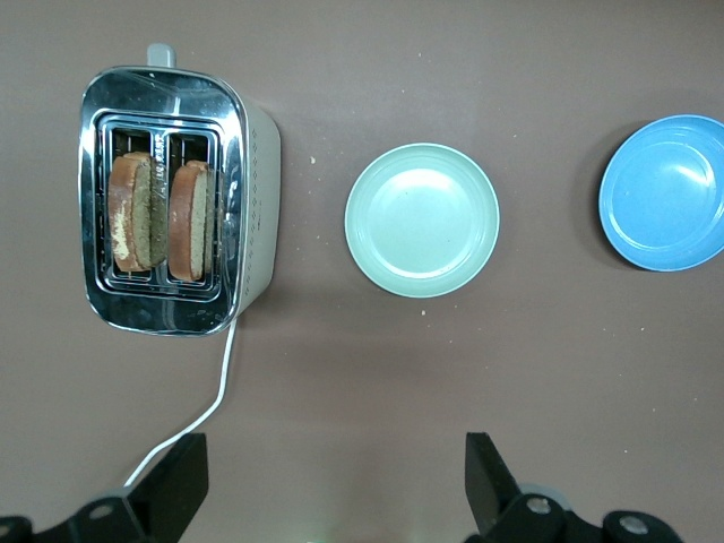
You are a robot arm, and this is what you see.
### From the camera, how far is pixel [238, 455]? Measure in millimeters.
653

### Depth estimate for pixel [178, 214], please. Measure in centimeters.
36

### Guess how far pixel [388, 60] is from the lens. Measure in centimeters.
55

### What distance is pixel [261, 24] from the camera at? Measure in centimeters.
54

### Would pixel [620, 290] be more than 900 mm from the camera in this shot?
no

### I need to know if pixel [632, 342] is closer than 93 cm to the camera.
yes

